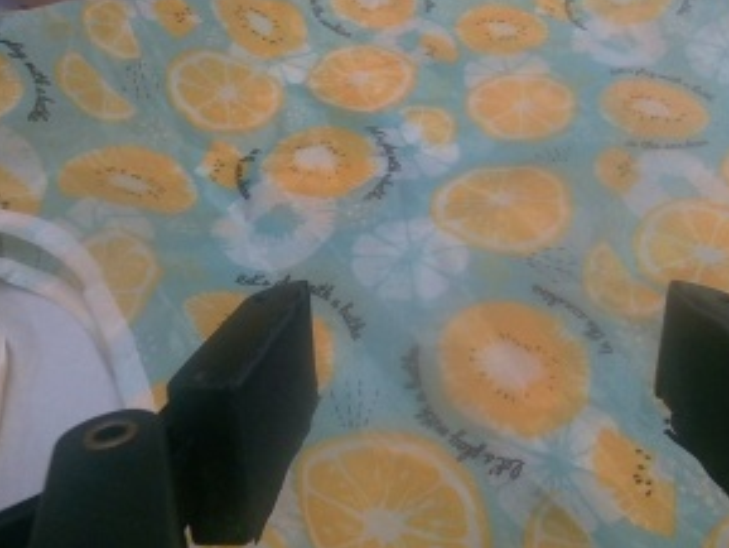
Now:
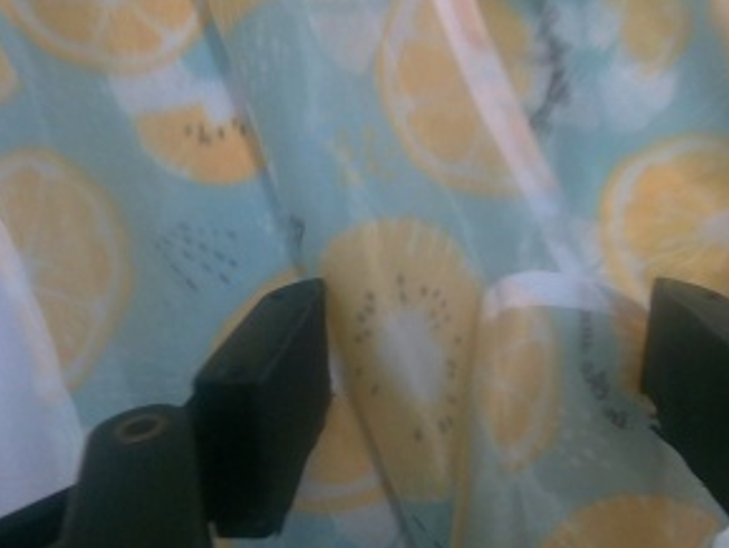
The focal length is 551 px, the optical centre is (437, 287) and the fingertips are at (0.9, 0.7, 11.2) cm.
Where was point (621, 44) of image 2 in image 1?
[424, 139]
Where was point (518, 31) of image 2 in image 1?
[365, 144]
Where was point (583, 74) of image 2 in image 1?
[406, 155]
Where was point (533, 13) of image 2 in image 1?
[371, 134]
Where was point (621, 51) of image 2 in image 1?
[425, 142]
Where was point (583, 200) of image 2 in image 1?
[420, 208]
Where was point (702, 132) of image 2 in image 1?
[480, 164]
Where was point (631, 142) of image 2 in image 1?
[441, 179]
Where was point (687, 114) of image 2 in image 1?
[470, 161]
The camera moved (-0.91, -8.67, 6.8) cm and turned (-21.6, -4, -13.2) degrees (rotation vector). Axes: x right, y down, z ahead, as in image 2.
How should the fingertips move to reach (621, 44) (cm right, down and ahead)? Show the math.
In image 1: (424, 139)
Lens distortion: small
Corrected for the turn = (424, 139) rotated by (21.6, 4, 13.2) degrees = (533, -115)
Disparity in y = -115 - 44 = -159 px
Pixels from centre = -115 - 287 = -402 px
Depth = (focal length × move down - pixels from centre × move ahead) / disparity = (551 × (-8.67) - (-402) × 6.8) / (-159) = (-4777.17 - (-2733.6)) / (-159) = -2043.57 / (-159) = 12.9 cm
Right of the camera = (x - centre x) × depth / focal length = (621 - 437) × 12.9 / 551 = 4.3 cm
Down from the camera = (y - centre y) × depth / focal length = (44 - 287) × 12.9 / 551 = -5.7 cm
Offset = (right, down, depth) - fingertips = (4.3, -5.7, 12.9) - (0.9, 0.7, 11.2) = (3.4, -6.4, 1.7) cm
Between the fingers? no
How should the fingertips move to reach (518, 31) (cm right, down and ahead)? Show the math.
In image 1: (365, 144)
Lens distortion: small
Corrected for the turn = (365, 144) rotated by (21.6, 4, 13.2) degrees = (462, -124)
Disparity in y = -124 - 31 = -155 px
Pixels from centre = -124 - 287 = -411 px
Depth = (focal length × move down - pixels from centre × move ahead) / disparity = (551 × (-8.67) - (-411) × 6.8) / (-155) = (-4777.17 - (-2794.8)) / (-155) = -1982.37 / (-155) = 12.8 cm
Right of the camera = (x - centre x) × depth / focal length = (518 - 437) × 12.8 / 551 = 1.9 cm
Down from the camera = (y - centre y) × depth / focal length = (31 - 287) × 12.8 / 551 = -5.9 cm
Offset = (right, down, depth) - fingertips = (1.9, -5.9, 12.8) - (0.9, 0.7, 11.2) = (1.0, -6.6, 1.6) cm
Between the fingers? no
